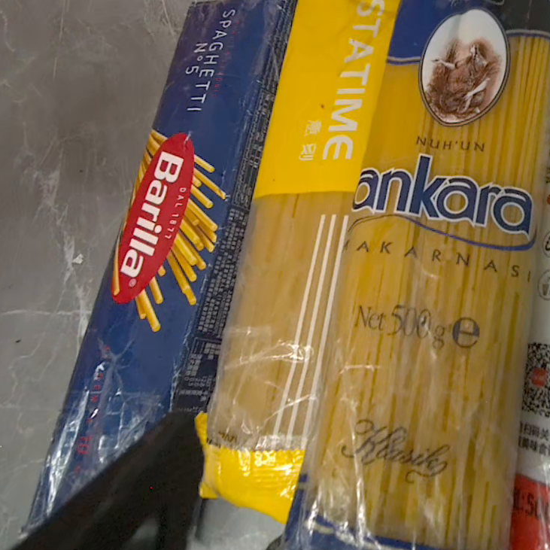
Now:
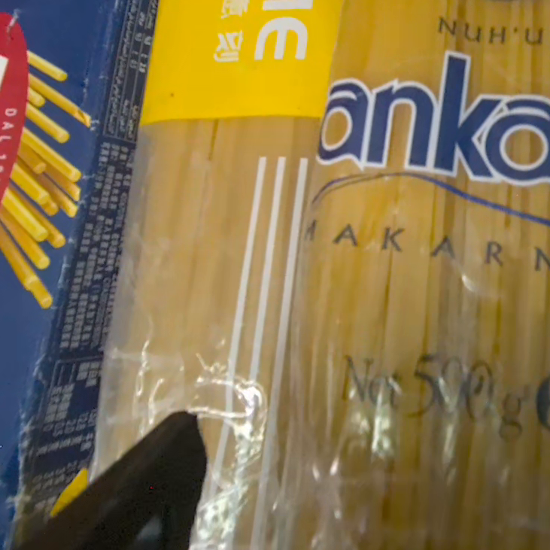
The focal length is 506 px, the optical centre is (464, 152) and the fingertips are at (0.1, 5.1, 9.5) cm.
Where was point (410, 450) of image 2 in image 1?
[387, 351]
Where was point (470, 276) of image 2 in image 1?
[423, 266]
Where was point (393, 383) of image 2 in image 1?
[381, 318]
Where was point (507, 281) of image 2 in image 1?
[442, 270]
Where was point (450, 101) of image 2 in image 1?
[420, 179]
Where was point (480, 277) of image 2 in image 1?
[428, 267]
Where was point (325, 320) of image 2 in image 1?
[350, 290]
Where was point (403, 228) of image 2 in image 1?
[391, 242]
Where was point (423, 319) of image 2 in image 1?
[399, 288]
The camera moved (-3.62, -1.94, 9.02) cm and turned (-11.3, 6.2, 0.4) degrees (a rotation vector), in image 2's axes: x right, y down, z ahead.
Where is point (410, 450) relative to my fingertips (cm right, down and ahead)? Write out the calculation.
In image 1: (387, 351)
Lens distortion: small
With the camera's turn undone = (387, 351) rotated by (11.3, -6.2, -0.4) degrees = (337, 246)
Disparity in y = 246 - 450 = -204 px
Pixels from centre = 246 - 152 = 94 px
Depth = (focal length * move down - pixels from centre * move ahead) / disparity = (506 * (-1.94) - 94 * 9.02) / (-204) = (-981.64 - 847.88) / (-204) = -1829.52 / (-204) = 9.0 cm
Right of the camera ~ -1.0 cm
Down from the camera ~ 4.9 cm
Offset = (right, down, depth) - fingertips = (-1.0, 4.9, 9.0) - (0.1, 5.1, 9.5) = (-1.1, -0.2, -0.5) cm
Is that point where the fingertips would close? yes
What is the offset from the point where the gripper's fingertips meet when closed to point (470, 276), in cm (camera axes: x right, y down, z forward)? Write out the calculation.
In image 1: (423, 266)
Lens distortion: small
With the camera's turn undone = (423, 266) rotated by (11.3, -6.2, -0.4) degrees = (369, 166)
Disparity in y = 166 - 276 = -110 px
Pixels from centre = 166 - 152 = 14 px
Depth = (focal length * move down - pixels from centre * move ahead) / disparity = (506 * (-1.94) - 14 * 9.02) / (-110) = (-981.64 - 126.28) / (-110) = -1107.92 / (-110) = 10.1 cm
Right of the camera ~ 0.1 cm
Down from the camera ~ 2.3 cm
Offset = (right, down, depth) - fingertips = (0.1, 2.3, 10.1) - (0.1, 5.1, 9.5) = (0.0, -2.8, 0.6) cm
Is that point where the fingertips would close? no
